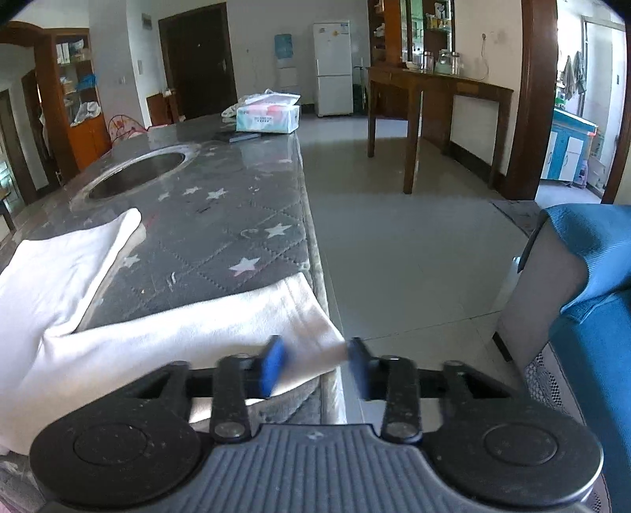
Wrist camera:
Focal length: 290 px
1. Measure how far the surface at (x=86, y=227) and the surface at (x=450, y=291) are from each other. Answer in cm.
About 122.0 cm apart.
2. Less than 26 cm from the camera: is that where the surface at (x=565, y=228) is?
No
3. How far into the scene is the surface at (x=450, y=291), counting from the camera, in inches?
I'd say 44.7 in.
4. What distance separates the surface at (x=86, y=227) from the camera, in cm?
Its depth is about 33.9 cm.
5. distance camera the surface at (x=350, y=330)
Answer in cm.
The camera is 102.3 cm from the surface at (x=350, y=330).
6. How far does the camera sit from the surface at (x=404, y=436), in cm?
I'd estimate 5.3 cm.
